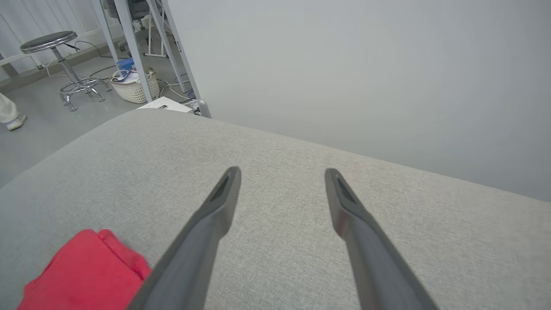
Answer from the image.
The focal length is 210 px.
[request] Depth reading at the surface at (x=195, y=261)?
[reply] 2.5 inches.
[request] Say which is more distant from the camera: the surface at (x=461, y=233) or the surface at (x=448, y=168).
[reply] The surface at (x=448, y=168).
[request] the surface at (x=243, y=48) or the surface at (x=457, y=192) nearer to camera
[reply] The surface at (x=457, y=192).
